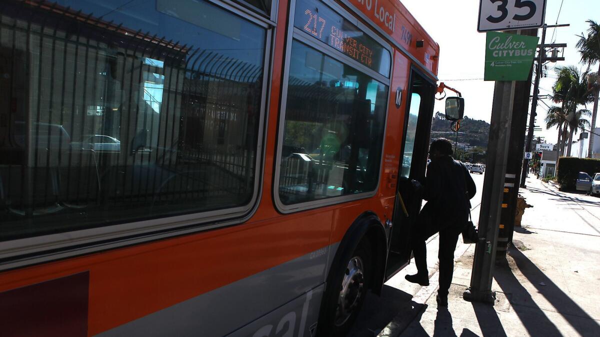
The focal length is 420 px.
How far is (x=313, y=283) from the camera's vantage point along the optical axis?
9.65 feet

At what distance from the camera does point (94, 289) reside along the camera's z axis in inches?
59.1

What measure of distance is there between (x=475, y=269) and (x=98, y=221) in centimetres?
429

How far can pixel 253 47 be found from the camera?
7.04ft

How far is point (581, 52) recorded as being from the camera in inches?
1315

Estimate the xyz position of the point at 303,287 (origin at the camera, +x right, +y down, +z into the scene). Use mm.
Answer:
(25, 809, 2824)

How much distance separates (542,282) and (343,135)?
13.7 ft

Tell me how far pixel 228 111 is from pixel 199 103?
0.62ft

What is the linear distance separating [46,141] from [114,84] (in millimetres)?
319

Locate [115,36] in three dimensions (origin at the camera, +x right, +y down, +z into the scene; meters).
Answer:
(-0.68, -0.49, 1.55)

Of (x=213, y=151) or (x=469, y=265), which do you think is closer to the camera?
(x=213, y=151)

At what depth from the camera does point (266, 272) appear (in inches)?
93.8

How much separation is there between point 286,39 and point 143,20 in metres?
0.89

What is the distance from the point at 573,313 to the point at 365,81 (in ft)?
11.6

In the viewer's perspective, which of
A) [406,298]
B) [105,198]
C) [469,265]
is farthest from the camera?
[469,265]

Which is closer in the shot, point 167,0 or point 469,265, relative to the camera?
point 167,0

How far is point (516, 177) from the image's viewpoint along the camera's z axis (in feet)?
19.6

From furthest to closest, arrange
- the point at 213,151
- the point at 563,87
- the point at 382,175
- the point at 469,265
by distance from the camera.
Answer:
the point at 563,87
the point at 469,265
the point at 382,175
the point at 213,151

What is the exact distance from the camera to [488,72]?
14.6 feet

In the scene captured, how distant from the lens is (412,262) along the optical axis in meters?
6.25

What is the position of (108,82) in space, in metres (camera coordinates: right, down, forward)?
(-0.71, -0.32, 1.55)

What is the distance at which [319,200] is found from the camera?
9.43ft

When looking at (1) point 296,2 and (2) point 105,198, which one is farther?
(1) point 296,2
